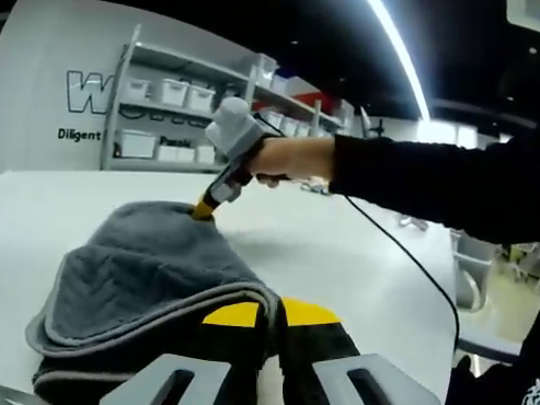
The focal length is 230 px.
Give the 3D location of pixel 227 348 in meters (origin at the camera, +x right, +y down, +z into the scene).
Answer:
(-0.015, 0.051, 0.069)

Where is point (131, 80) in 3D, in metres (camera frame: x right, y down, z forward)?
(-1.321, -1.160, 1.721)

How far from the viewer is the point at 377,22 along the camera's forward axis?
2031mm

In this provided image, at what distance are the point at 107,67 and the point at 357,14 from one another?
117.15 inches

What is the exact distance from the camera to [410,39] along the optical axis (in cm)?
212.0

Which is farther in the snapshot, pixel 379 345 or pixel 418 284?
pixel 418 284

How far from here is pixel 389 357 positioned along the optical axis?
0.487 ft

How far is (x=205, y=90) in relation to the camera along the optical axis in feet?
7.203

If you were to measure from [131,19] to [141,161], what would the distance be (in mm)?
1813

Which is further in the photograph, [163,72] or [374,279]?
[163,72]

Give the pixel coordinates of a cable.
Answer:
[415, 261]

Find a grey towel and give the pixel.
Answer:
[150,269]

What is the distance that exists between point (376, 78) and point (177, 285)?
15.342 feet

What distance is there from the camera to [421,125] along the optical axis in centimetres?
439.6

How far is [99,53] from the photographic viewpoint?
64.69 inches

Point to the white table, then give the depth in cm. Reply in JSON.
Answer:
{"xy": [353, 266], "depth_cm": 34.2}

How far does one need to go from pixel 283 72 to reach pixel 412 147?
4.123m

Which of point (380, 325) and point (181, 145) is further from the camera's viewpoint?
point (181, 145)

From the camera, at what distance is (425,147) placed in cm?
27.3

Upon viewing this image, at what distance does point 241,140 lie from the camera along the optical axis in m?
0.311
